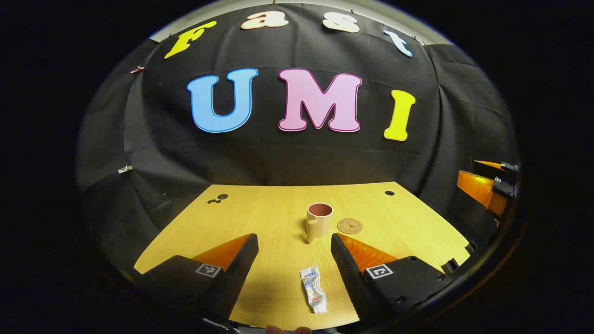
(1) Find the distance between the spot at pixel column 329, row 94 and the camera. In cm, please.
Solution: 52.2 cm.
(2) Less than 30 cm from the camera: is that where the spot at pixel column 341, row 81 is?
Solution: Nope.
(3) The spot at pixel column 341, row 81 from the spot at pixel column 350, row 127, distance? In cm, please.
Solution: 23.4 cm.
